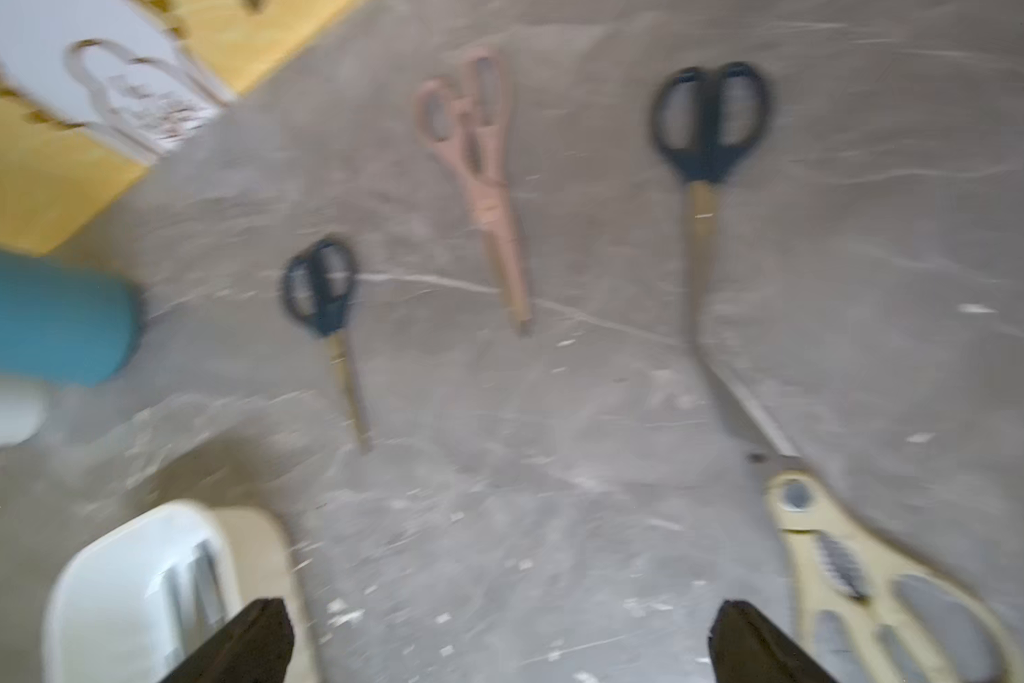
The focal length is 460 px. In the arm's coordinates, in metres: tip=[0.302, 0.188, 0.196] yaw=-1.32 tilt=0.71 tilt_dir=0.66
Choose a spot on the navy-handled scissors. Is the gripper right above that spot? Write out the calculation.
Navy-handled scissors: pixel (320, 273)
Spot straight below the gripper: (597, 511)
Offset right in the image ≈ -0.206 m
Offset up in the image ≈ 0.159 m
Image right, in the arm's axes = (cos(yaw), sin(yaw)) = (cos(-1.32), sin(-1.32)) = (0.248, -0.969)
Image up, in the arm's axes = (-sin(yaw), cos(yaw)) = (0.969, 0.248)
Move = offset right × image right + offset up × image up = -0.206 × (0.248, -0.969) + 0.159 × (0.969, 0.248) = (0.103, 0.239) m
New position = tip + move = (0.302, 0.188) + (0.103, 0.239) = (0.405, 0.427) m
Distance to move = √(0.103² + 0.239²) = 0.260 m
Lined up (within 0.02 m)? 0.260 ≥ 0.02, so no
